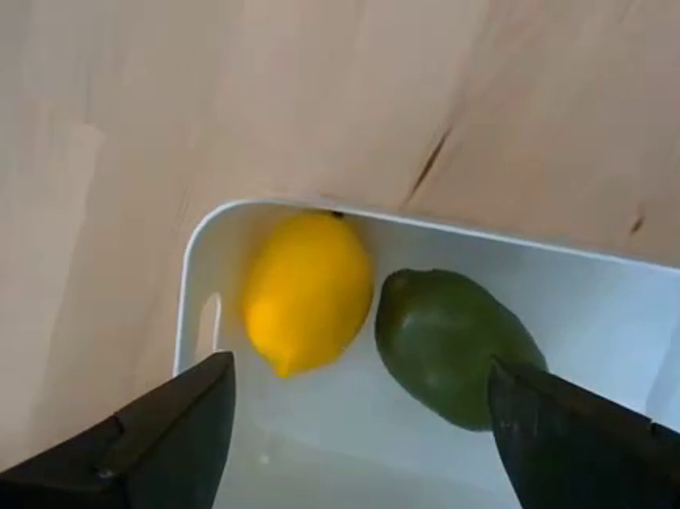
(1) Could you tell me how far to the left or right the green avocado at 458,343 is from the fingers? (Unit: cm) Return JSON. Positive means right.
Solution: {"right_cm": 4.6}
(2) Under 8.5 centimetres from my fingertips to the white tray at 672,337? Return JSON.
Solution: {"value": false}
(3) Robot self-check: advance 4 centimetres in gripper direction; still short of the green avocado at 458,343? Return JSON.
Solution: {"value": true}
